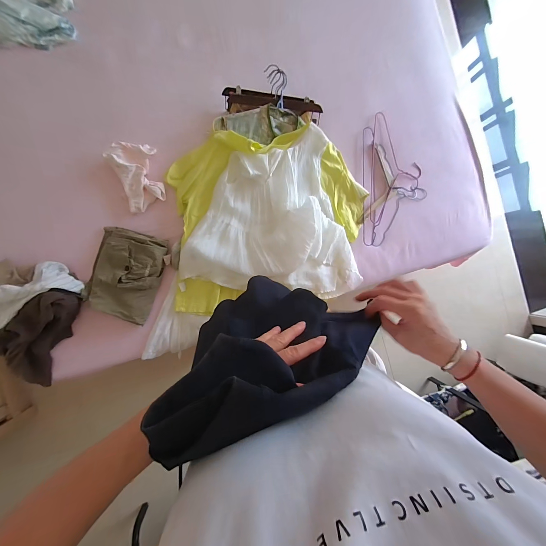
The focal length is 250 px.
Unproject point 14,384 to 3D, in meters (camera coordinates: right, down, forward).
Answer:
(-1.164, 0.503, 1.122)

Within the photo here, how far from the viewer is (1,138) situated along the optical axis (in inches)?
31.92

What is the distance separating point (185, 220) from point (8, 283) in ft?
1.751

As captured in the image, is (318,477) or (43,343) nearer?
(318,477)

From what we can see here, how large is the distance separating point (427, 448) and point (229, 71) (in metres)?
1.133

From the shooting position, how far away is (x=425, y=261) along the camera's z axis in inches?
37.26

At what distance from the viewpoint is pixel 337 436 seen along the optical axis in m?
0.201

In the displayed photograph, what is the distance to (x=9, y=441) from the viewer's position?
113.8 cm

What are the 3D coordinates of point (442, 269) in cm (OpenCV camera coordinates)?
(97.7, -1.9, 143.5)

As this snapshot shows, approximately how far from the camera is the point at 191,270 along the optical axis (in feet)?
2.674

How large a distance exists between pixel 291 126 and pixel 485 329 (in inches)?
58.52

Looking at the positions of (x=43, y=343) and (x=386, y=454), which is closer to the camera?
(x=386, y=454)

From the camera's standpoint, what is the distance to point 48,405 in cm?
123.0

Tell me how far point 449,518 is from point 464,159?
1182 millimetres

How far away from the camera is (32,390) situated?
1.188 m

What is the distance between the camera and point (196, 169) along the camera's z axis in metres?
0.803

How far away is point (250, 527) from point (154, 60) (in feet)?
3.962

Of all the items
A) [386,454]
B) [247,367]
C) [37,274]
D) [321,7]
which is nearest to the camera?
[386,454]

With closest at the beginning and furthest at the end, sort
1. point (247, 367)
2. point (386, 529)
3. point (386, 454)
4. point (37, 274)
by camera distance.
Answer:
point (386, 529) → point (386, 454) → point (247, 367) → point (37, 274)

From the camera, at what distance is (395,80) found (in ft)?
2.930

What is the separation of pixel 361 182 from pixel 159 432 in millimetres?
938

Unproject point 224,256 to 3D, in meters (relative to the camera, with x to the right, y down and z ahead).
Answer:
(-0.152, -0.053, 0.784)

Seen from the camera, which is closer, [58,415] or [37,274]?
[37,274]
